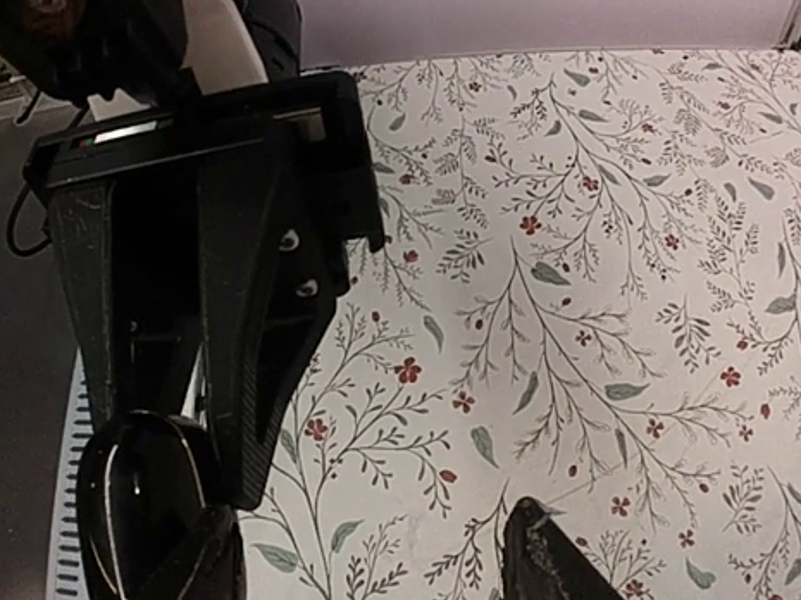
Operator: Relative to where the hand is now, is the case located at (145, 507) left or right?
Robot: left
